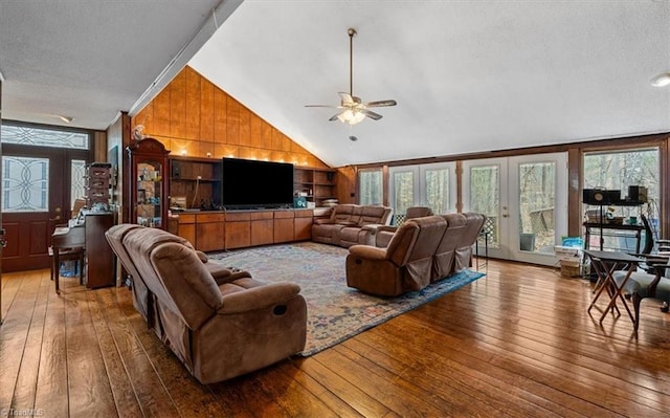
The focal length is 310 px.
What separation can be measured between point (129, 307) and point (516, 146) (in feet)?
22.0

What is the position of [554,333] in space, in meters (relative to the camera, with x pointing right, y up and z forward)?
(2.01, -1.14, 2.83)

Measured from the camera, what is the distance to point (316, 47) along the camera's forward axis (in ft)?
16.5

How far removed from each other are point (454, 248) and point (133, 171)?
4.71 meters

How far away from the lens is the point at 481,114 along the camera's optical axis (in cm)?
530

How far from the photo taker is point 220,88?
736cm

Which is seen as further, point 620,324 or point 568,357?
point 620,324

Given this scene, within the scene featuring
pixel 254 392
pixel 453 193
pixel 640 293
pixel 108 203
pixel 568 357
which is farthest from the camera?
pixel 453 193

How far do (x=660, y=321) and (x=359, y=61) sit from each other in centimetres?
488

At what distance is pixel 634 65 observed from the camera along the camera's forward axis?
3627 millimetres

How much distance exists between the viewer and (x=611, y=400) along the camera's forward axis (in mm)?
1903

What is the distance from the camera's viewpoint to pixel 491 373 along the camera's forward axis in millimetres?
2197

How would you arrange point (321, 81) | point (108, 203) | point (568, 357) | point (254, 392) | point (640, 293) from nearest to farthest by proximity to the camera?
1. point (254, 392)
2. point (568, 357)
3. point (640, 293)
4. point (108, 203)
5. point (321, 81)

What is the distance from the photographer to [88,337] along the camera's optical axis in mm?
2738

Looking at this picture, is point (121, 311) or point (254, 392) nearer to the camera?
point (254, 392)

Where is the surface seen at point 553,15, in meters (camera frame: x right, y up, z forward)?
(2.35, 2.09, 3.33)

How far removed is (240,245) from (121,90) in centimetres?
408

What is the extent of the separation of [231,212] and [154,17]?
5003mm

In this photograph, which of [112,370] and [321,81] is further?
[321,81]

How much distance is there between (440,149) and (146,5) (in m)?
5.92

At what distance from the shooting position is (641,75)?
374 cm

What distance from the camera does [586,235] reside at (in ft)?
16.0

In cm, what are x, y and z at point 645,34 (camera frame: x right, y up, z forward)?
(326, 184, 325)
